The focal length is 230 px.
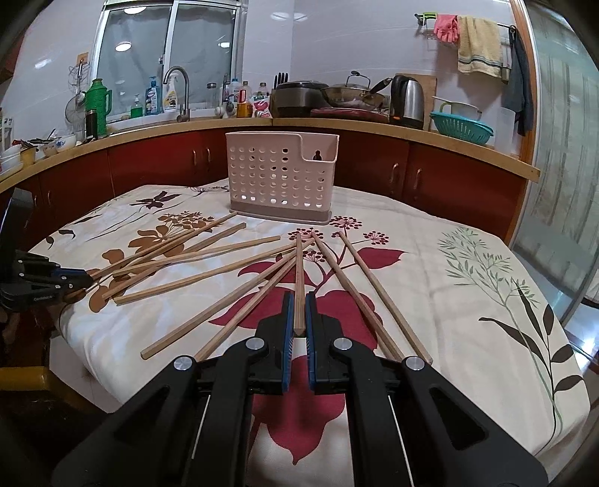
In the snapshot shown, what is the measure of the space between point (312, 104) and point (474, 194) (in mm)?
940

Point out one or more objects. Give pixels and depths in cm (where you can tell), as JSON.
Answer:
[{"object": "teal colander", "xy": [461, 129], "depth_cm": 67.2}, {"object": "red-fronted kitchen counter", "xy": [374, 131], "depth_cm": 68.2}, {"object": "sink tap", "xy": [187, 100], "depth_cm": 106.3}, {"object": "glass door", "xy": [562, 187]}, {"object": "kettle", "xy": [406, 99], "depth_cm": 68.9}, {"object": "wok", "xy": [352, 94], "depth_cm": 89.9}]

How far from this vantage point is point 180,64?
1.110 meters

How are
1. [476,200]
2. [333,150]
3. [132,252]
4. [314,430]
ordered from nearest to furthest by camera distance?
[314,430]
[132,252]
[333,150]
[476,200]

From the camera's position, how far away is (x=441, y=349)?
0.167 metres

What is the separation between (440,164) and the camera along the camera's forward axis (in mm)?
567

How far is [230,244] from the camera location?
313 mm

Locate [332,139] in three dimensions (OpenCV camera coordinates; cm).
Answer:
(5.5, -17.3, 36.3)

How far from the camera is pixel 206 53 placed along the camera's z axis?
1.187m

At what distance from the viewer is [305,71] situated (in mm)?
1433

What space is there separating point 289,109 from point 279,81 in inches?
14.01

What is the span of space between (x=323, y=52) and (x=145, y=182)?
57.73 inches

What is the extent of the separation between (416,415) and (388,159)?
75.9 cm

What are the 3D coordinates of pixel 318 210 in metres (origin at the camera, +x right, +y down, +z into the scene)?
(0.029, -0.051, 0.378)

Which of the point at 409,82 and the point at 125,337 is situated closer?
the point at 125,337

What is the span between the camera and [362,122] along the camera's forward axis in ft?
2.307

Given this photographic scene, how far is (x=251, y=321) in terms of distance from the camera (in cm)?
19.9

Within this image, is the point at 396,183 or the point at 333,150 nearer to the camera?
the point at 333,150
